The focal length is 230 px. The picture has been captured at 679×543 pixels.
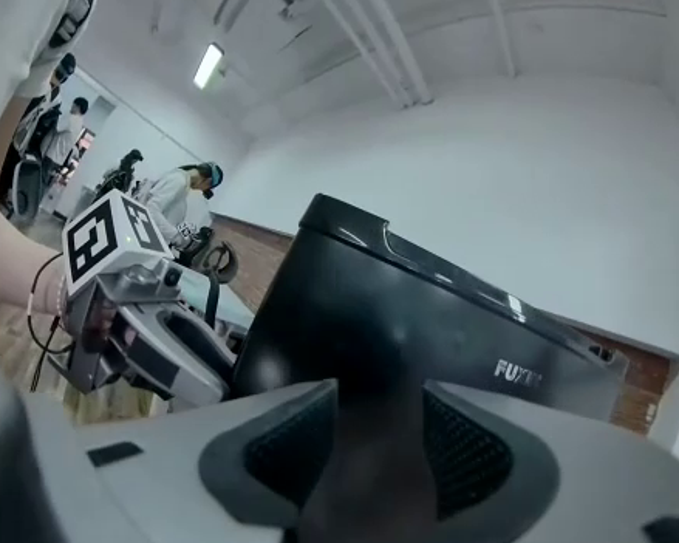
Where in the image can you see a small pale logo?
[518, 373]

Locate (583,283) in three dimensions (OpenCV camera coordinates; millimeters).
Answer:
(874, 49, 573)

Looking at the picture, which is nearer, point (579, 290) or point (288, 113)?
point (579, 290)

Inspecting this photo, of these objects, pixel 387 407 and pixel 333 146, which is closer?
pixel 387 407

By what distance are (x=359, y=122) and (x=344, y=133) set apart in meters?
0.18

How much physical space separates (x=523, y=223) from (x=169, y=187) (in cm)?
204.0

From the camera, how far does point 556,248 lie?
68.0cm

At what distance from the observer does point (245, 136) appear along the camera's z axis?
4.39 metres

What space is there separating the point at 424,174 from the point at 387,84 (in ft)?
3.13

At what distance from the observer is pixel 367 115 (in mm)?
1998

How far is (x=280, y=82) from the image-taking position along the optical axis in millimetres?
2609

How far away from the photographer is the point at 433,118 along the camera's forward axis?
55.53 inches

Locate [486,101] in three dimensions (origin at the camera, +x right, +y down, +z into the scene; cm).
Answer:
(94.4, -116.1, 116.4)

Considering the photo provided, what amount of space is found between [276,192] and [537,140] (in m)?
2.38

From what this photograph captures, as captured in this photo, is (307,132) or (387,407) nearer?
(387,407)

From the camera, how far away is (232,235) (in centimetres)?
330.3

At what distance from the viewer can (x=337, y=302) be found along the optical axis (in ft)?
0.47

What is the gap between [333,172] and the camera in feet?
6.25
